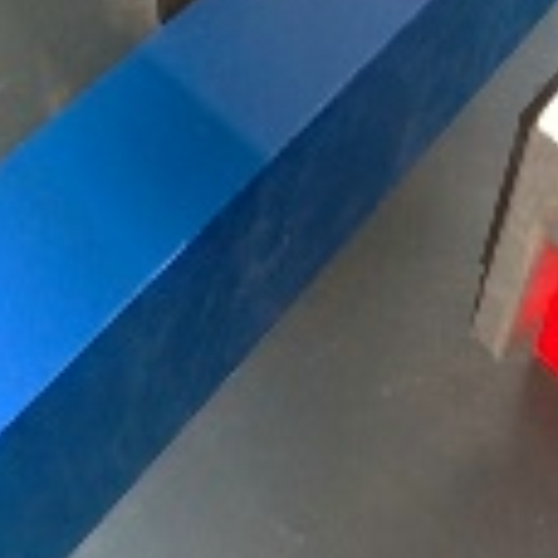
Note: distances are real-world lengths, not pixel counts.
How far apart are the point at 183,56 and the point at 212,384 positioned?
5.0 cm

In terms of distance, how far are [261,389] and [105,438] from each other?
0.119 ft

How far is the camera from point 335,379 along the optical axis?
0.159 meters

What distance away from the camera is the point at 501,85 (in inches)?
7.85

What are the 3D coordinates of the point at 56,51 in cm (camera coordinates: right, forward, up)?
(-5.2, 17.8, 4.0)

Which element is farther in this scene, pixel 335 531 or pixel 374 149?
pixel 374 149

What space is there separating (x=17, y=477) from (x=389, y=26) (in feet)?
0.311

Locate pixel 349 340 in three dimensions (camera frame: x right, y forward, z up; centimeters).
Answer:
(1.5, 16.3, -1.0)

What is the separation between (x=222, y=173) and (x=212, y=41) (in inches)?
1.10

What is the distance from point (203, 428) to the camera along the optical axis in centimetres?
15.5

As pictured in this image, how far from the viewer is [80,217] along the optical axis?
0.437 feet

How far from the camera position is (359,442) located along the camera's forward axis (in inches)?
5.99

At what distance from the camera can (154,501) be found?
0.485 ft

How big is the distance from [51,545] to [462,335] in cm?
8.8

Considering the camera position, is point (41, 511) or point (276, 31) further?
point (276, 31)

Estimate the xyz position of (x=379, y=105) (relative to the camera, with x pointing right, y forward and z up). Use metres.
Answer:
(0.021, 0.161, 0.027)

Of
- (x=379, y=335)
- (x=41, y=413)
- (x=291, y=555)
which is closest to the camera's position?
(x=41, y=413)

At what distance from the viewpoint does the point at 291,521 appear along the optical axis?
0.475ft

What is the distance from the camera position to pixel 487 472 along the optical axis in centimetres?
14.8

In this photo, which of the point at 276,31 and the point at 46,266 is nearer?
the point at 46,266

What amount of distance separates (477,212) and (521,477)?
0.169ft

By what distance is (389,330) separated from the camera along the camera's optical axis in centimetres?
16.5

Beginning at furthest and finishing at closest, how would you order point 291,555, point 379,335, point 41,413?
point 379,335 > point 291,555 > point 41,413
